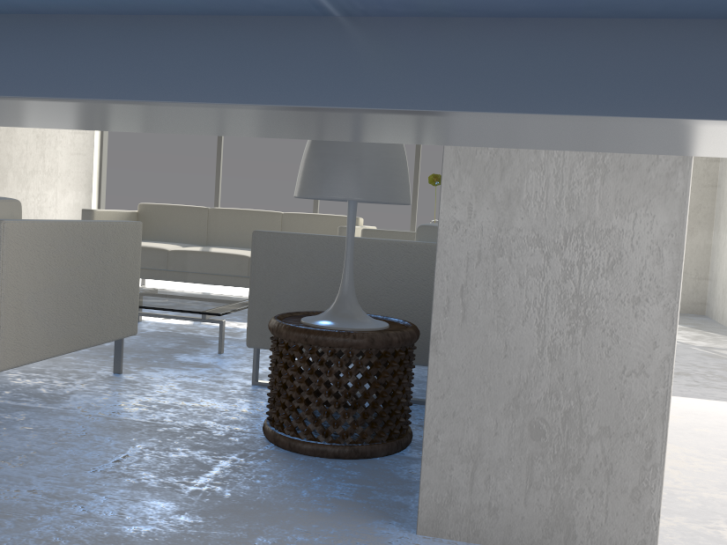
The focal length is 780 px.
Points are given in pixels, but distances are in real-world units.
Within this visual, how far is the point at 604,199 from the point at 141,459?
4.36 feet

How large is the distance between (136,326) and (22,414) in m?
0.67

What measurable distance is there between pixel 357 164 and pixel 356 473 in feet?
2.72

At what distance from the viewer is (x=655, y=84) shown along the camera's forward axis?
28 centimetres

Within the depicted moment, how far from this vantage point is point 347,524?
1.71m

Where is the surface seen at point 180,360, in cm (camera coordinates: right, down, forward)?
(-79, 38, 335)

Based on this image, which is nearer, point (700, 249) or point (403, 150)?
point (403, 150)

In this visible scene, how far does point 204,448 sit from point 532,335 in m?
1.04

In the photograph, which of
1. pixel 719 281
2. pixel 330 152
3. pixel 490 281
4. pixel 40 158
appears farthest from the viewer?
pixel 40 158

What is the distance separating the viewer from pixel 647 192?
1533 mm

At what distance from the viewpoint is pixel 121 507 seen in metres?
1.72

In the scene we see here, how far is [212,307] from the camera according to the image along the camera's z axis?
12.1 feet

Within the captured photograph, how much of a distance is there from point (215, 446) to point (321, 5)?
2.03 meters

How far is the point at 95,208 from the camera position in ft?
26.1

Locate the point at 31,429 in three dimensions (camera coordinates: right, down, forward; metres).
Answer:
(-0.95, 0.45, 2.24)

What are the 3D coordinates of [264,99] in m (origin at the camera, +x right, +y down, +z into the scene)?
(-0.04, -0.07, 0.31)

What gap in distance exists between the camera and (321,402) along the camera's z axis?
2.16 metres

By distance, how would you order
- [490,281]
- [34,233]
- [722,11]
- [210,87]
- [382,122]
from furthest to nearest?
[34,233] > [490,281] > [382,122] > [210,87] > [722,11]

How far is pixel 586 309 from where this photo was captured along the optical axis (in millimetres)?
1571

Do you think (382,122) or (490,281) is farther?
(490,281)

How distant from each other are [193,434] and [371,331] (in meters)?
0.61

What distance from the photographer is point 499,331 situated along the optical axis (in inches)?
63.5

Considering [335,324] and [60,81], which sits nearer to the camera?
[60,81]
